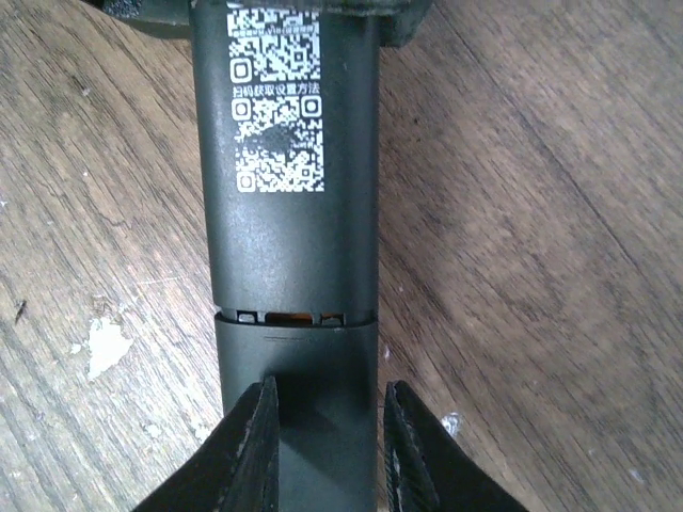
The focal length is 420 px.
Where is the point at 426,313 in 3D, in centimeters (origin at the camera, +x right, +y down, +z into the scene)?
(2.4, 1.6, 11.7)

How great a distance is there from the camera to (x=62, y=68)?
0.480 ft

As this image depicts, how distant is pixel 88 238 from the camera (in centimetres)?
14.0

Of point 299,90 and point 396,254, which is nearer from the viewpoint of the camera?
point 299,90

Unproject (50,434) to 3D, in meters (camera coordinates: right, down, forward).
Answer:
(-0.097, 0.060, 0.139)

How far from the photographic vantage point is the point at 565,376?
4.29 inches

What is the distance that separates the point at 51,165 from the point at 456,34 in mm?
141

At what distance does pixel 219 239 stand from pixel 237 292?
0.012m

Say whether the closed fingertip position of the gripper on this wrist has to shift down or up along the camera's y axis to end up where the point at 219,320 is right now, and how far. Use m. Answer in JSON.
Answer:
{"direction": "up", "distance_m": 0.020}

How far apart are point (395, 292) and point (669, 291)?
7.0cm

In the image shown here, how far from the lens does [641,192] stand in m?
0.108

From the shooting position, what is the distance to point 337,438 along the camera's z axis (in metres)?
0.066

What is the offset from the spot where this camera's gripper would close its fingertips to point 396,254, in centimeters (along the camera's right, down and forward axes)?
(1.5, -3.5, 2.4)

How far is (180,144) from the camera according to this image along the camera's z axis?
0.135 m

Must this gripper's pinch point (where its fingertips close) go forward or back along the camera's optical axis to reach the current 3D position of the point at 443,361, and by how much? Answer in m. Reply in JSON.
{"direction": "forward", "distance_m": 0.020}

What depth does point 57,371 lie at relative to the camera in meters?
0.140

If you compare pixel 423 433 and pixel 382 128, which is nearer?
pixel 423 433

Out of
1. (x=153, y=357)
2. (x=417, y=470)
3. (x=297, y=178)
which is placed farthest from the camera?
(x=153, y=357)

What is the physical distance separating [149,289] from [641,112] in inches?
5.97

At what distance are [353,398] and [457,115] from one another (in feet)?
0.269

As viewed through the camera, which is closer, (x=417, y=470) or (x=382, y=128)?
(x=417, y=470)

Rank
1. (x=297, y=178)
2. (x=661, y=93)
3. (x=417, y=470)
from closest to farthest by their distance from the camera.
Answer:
(x=417, y=470)
(x=297, y=178)
(x=661, y=93)

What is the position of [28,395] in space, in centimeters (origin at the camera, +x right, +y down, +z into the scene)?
(-10.7, 4.8, 14.2)

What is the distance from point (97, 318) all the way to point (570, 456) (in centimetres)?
14.8

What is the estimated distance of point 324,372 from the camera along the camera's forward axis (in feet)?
0.298

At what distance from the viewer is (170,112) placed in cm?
13.7

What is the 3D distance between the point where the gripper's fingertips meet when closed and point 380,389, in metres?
0.025
